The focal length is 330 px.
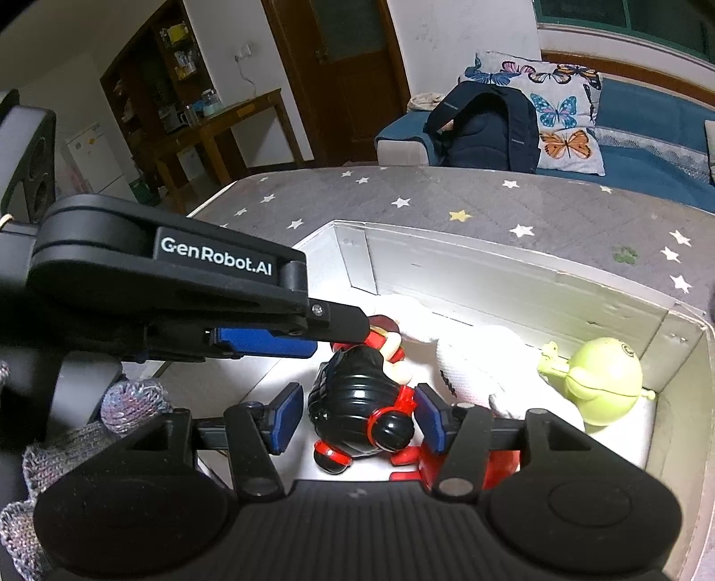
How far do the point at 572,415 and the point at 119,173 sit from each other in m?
4.66

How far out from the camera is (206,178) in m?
3.35

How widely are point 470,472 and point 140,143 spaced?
460.6cm

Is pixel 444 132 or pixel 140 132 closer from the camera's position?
pixel 444 132

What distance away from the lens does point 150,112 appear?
287.8 cm

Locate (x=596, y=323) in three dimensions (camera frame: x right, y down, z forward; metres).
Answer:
(0.143, 0.008, 0.161)

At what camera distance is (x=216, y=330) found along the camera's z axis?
16.3 centimetres

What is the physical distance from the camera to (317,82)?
1.88 metres

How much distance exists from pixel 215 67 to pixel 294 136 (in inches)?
38.14

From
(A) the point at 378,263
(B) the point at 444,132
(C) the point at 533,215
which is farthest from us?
(B) the point at 444,132

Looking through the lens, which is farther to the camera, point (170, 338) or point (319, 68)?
point (319, 68)

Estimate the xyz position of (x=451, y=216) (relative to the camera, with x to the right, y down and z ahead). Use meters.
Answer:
(0.105, -0.105, 0.352)

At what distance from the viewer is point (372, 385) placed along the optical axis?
16.0 cm

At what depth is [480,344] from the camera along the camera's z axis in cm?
16.8

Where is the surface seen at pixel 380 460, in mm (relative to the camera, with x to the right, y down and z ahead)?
(13, 87, 179)

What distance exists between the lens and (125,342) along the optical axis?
0.322 feet

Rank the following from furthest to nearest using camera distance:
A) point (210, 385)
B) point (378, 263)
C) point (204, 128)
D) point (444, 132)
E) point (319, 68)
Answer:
point (319, 68) > point (204, 128) > point (444, 132) > point (378, 263) > point (210, 385)

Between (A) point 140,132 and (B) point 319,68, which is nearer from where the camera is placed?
(B) point 319,68

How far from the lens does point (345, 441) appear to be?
6.12 inches

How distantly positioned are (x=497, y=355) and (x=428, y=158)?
3.385ft

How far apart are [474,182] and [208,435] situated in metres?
0.42

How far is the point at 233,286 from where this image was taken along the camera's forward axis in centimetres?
8.6
